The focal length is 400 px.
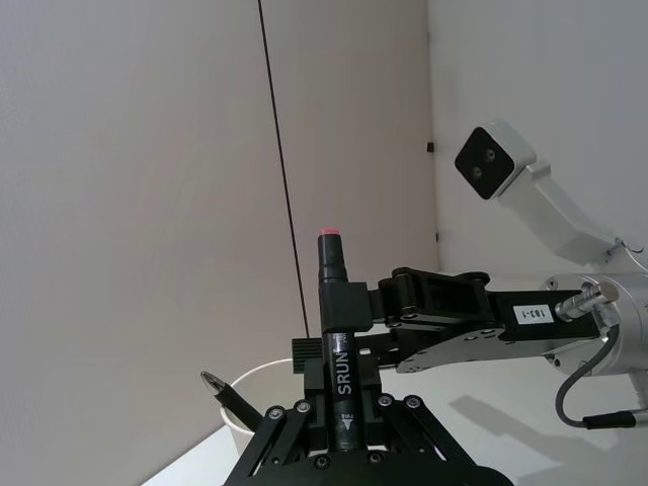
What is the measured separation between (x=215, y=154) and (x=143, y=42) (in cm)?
11.4

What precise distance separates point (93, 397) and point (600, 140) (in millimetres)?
682

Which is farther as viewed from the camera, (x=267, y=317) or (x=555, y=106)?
(x=555, y=106)

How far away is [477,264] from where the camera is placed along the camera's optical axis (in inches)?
29.66

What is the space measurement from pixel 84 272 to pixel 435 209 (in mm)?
640

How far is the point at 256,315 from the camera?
0.449m

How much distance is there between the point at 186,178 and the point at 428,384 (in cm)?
34.4

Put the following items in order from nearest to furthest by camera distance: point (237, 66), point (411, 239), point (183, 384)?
point (183, 384) → point (237, 66) → point (411, 239)

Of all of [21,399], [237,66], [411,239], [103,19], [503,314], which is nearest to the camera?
[503,314]

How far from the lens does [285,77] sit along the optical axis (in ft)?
1.548

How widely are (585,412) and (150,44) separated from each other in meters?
0.525

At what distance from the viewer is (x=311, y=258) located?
20.43 inches

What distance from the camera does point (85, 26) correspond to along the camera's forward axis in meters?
0.304

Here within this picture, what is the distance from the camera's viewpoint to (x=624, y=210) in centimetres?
56.2

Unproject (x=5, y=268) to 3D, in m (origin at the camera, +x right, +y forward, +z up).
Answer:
(-0.219, 0.270, -0.022)

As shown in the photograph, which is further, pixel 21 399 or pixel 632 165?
pixel 632 165

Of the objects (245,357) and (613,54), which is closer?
(245,357)

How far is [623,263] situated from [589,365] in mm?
84

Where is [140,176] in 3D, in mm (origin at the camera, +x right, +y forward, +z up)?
(-159, 341, 52)

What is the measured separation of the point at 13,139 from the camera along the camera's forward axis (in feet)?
0.890

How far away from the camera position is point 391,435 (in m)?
0.135

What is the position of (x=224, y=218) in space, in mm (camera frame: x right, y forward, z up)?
(-104, 411, 20)

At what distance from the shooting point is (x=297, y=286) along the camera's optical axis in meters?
0.499
